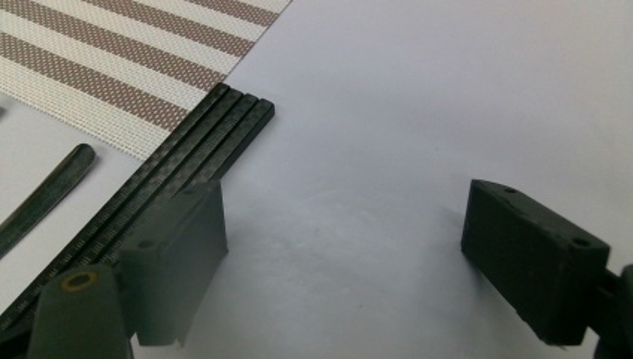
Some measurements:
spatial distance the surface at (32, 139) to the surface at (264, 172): 9.0 centimeters
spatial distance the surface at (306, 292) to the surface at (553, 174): 9.6 centimeters
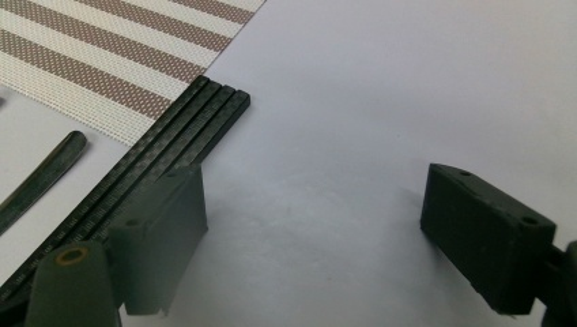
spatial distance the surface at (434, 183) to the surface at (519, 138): 6.5 centimeters
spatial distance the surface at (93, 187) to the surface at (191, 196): 5.5 centimeters
